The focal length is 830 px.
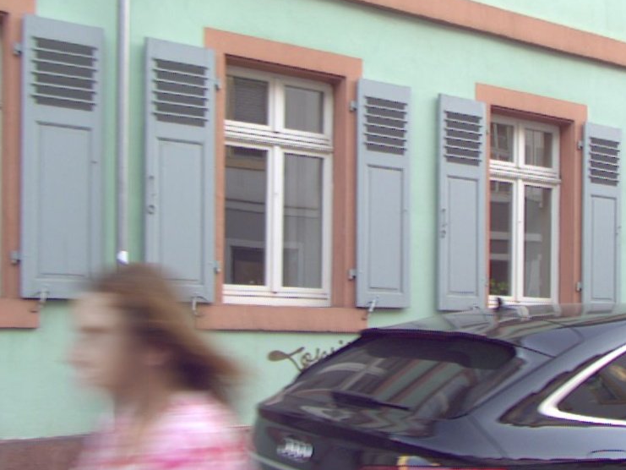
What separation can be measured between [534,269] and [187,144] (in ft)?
13.0

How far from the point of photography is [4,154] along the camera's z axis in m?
5.44

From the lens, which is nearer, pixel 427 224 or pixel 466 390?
pixel 466 390

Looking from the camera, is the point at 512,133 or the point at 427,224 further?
the point at 512,133

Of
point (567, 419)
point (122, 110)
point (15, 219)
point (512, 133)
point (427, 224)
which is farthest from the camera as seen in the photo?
point (512, 133)

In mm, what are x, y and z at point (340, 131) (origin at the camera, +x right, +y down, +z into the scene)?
(226, -780, 6748)

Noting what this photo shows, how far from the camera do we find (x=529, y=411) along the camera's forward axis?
9.36ft

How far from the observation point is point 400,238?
22.6 feet

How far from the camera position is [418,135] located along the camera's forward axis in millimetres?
7122

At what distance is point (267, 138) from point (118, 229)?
4.86ft

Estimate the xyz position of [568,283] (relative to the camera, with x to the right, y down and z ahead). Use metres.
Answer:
(2.45, 0.45, 7.91)

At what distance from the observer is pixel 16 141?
5493 mm

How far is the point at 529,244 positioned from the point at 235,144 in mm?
3478

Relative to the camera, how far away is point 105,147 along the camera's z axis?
19.0ft

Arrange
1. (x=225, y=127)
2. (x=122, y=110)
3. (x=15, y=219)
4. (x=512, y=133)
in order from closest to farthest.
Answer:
(x=15, y=219), (x=122, y=110), (x=225, y=127), (x=512, y=133)

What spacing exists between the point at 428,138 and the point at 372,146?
0.65 meters

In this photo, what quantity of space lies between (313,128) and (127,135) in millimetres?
1756

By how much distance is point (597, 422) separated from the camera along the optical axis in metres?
2.89

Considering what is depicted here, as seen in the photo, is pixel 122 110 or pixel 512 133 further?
pixel 512 133

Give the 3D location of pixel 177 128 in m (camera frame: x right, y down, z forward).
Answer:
(-0.95, -0.71, 5.99)

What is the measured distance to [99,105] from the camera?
5.80 m

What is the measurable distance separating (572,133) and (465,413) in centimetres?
584

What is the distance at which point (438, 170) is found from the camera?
7.13 metres
